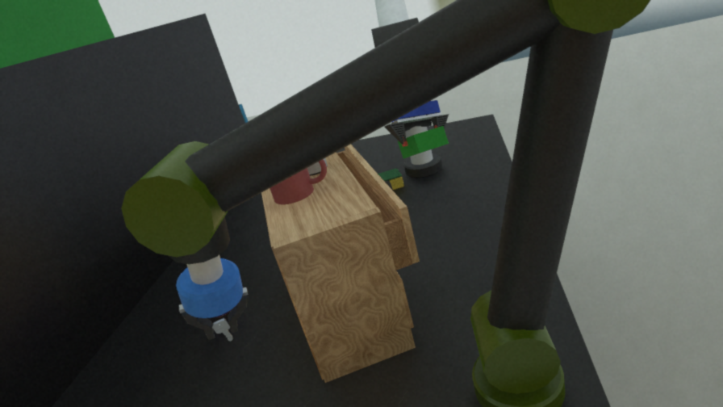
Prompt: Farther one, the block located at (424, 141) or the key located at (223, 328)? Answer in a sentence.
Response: As for the block located at (424, 141) and the key located at (223, 328), the farther away is the block.

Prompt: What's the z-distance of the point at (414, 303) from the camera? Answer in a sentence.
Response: The estimated depth of the point at (414, 303) from the camera is 92.5 cm.

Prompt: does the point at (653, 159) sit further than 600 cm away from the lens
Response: no

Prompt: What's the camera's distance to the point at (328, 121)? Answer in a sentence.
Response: From the viewpoint of this photo, the point at (328, 121) is 46.9 cm away.

